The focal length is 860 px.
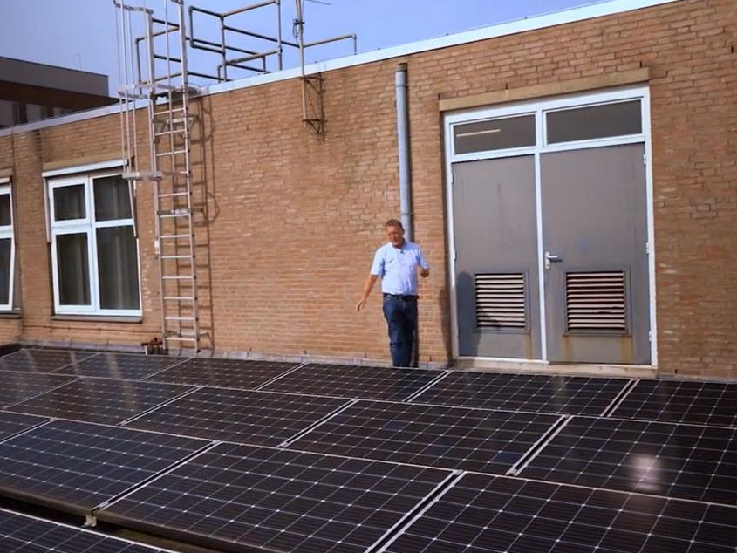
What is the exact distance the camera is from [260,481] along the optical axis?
14.1 ft

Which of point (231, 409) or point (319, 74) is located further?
point (319, 74)

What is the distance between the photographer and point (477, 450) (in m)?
4.62

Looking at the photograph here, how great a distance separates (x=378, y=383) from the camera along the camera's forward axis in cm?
664

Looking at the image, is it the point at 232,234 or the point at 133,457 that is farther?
the point at 232,234

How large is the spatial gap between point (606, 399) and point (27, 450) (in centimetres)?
371

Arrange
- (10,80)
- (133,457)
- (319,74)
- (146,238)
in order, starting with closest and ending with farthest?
(133,457), (319,74), (146,238), (10,80)

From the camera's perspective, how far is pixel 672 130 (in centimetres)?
794

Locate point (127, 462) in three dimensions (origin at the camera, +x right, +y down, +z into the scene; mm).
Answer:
(-1359, 1051, 4780)

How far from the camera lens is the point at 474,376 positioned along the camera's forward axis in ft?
21.9

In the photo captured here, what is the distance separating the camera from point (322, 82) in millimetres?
10150

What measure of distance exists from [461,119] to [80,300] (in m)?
7.04

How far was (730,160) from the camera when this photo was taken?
25.1 feet

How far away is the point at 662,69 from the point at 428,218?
2.80m

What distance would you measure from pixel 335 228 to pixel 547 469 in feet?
20.4

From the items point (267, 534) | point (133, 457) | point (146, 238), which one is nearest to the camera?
point (267, 534)

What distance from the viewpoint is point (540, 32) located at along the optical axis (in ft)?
28.1

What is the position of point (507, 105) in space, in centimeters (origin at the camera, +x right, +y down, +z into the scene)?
(143, -177, 891)

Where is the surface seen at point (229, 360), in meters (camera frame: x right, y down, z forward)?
(-1.38, 0.84, 8.45)

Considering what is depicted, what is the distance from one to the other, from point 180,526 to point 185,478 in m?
0.65

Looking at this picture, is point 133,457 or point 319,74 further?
point 319,74

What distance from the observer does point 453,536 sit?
134 inches

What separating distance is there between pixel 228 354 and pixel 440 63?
4649 millimetres
